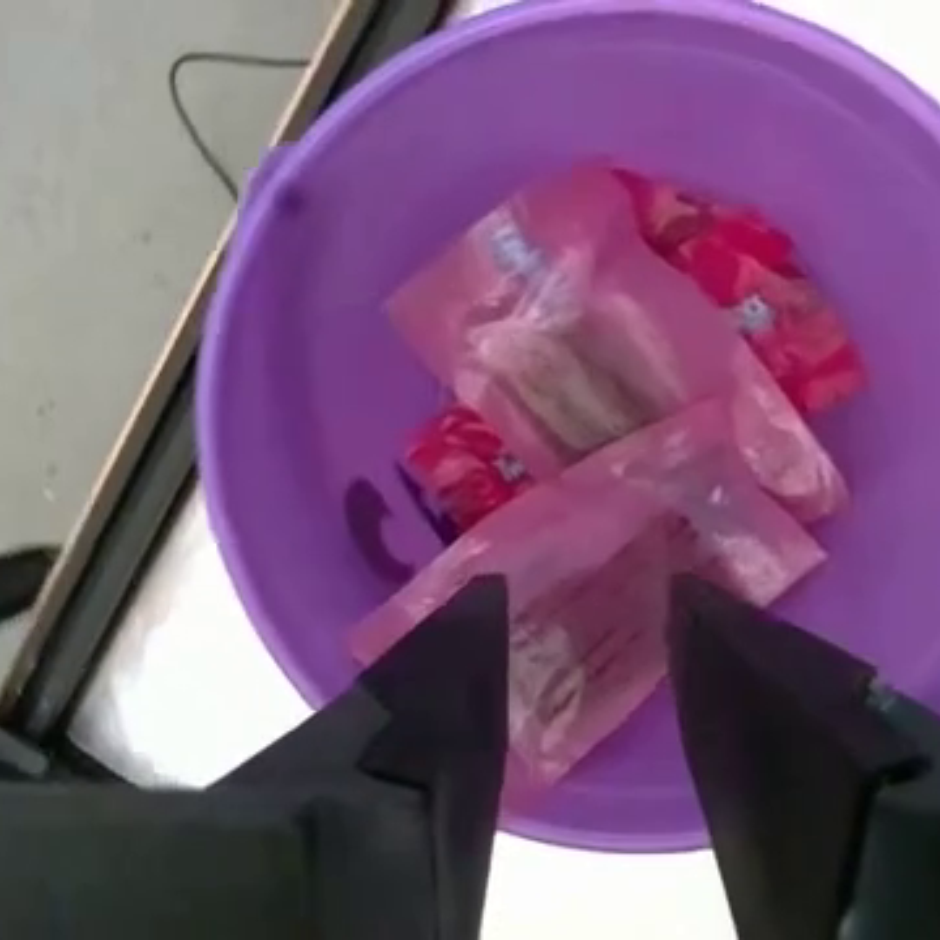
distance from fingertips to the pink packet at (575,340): 9.8 cm
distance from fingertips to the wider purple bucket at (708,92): 9.8 cm
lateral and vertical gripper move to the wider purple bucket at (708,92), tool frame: right: 2.4 cm; up: 6.9 cm
